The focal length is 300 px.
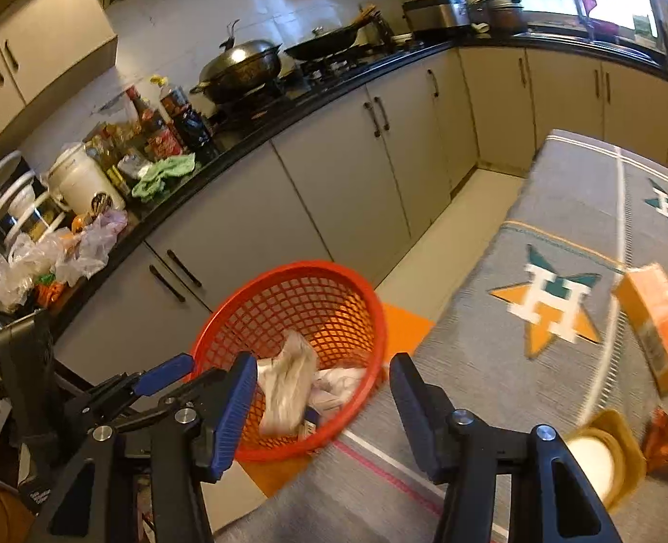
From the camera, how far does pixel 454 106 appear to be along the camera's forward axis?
1173 mm

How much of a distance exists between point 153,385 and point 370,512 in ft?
0.625

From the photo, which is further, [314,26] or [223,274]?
[314,26]

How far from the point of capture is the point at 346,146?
85.2cm

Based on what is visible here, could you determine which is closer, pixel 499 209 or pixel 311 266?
pixel 311 266

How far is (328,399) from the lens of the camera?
1.017 feet

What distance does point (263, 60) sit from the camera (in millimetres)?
758

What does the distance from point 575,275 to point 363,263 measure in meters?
0.910

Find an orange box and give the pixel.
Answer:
(659,329)

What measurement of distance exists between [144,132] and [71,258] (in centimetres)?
40.1

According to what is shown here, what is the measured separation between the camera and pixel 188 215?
61.4cm

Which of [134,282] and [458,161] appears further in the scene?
[458,161]

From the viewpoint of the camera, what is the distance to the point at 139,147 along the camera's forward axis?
0.725 m

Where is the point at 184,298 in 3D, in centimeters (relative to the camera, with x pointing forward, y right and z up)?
(67.1, -37.2, -6.5)

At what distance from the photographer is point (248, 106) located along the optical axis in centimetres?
87.9

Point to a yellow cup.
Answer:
[593, 460]

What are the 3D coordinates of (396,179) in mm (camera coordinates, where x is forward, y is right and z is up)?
(1064, 238, 345)

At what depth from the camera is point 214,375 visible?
0.182m

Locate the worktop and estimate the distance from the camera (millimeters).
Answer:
(497, 348), 183 millimeters

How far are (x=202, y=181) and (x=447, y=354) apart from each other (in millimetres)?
620
